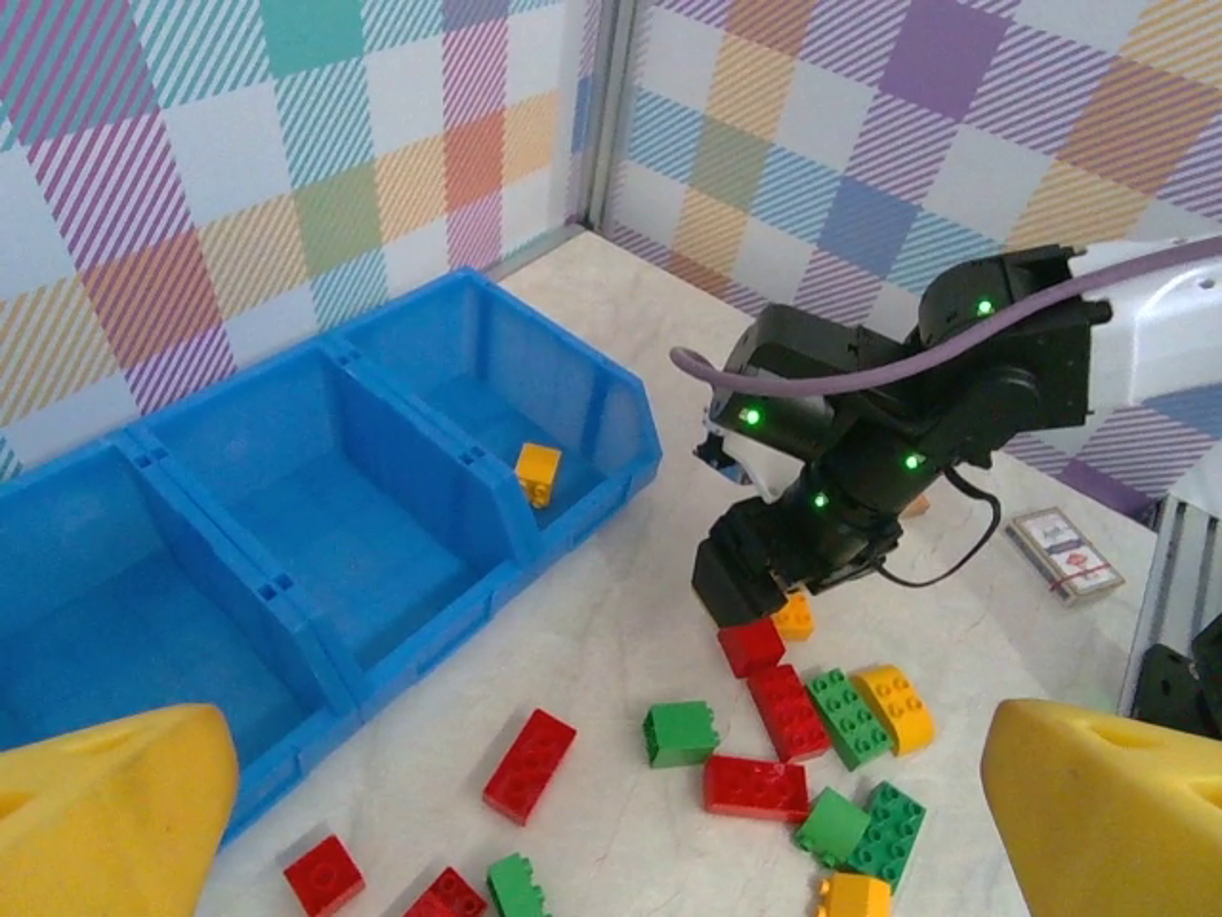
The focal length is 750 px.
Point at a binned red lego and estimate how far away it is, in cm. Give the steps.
Location: (516, 788)
Edge pixels: (500, 813), (554, 719)
Span in pixels = sqrt((554 - 500)^2 + (813 - 719)^2) = 108 px
True span: about 6.6 cm
Distance from the camera = focal length * true span / span in pixels = 750 * 6.6 / 108 = 45.8 cm
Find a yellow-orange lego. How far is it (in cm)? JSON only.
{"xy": [884, 688], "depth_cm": 54.4}
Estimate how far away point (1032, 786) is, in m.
0.08
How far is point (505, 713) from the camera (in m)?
0.51
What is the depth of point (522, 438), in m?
0.69
